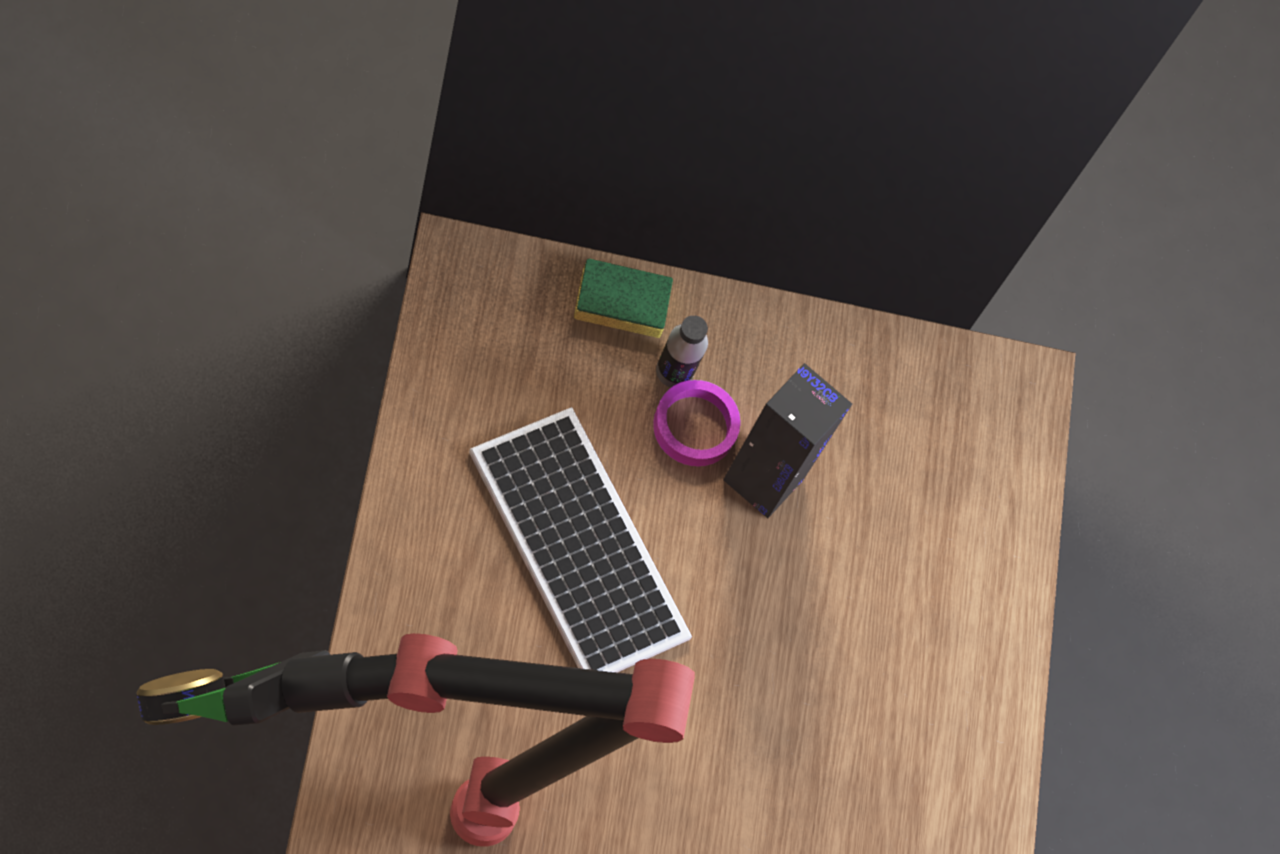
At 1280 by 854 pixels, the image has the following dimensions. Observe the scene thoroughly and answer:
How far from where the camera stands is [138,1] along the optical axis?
3.776 meters

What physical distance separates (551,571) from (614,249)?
0.911 meters

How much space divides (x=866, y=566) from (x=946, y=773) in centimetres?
25.3

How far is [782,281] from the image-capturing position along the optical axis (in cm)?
350.1

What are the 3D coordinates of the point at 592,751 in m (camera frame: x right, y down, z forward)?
(-0.044, 0.299, 2.223)

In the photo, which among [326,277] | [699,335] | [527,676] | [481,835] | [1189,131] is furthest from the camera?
[1189,131]

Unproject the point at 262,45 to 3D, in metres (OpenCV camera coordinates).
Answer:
(-0.592, -0.598, 3.784)

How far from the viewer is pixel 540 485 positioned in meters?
2.718

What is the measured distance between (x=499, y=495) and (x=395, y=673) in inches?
19.71

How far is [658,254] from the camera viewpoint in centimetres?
348.2

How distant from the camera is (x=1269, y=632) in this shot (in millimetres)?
3694

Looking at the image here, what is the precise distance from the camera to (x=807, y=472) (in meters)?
2.760

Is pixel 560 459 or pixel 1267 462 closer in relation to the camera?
pixel 560 459

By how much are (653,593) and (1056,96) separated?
0.816m

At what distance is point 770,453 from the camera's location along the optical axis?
2646 mm

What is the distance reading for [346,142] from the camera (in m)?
3.744
